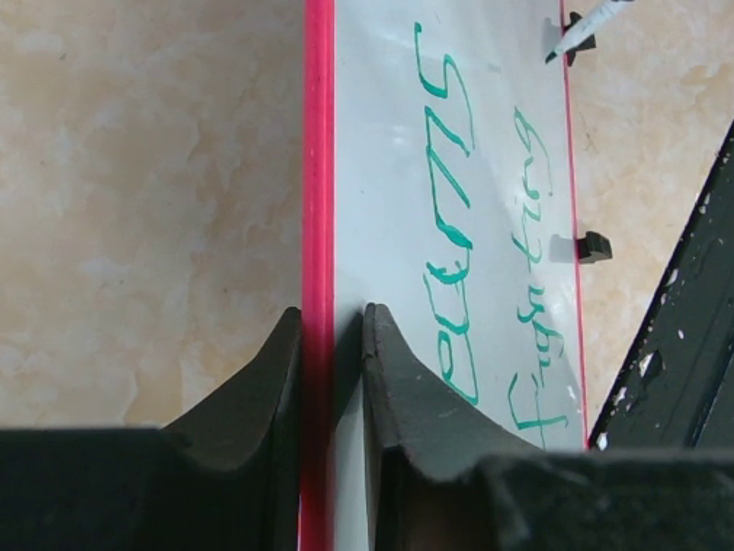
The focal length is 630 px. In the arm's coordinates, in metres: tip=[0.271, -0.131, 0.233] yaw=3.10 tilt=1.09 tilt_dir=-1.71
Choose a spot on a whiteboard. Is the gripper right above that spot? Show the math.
Whiteboard: pixel (451, 228)
Going straight down, the gripper lands at: (336, 321)
Error right in the image: about 0.046 m
Error up in the image: about 0.034 m
Image right, in the arm's axes = (cos(yaw), sin(yaw)) = (cos(3.10), sin(3.10)) = (-0.999, 0.042)
Image up, in the arm's axes = (-sin(yaw), cos(yaw)) = (-0.042, -0.999)
Move = error right * image right + error up * image up = 0.046 * (-0.999, 0.042) + 0.034 * (-0.042, -0.999) = (-0.047, -0.032) m
Target = tip + move = (0.271, -0.131) + (-0.047, -0.032) = (0.224, -0.163) m
Length of the move = sqrt((-0.047)^2 + (-0.032)^2) = 0.057 m
Lined up (within 0.02 m)? 0.057 >= 0.02, so no
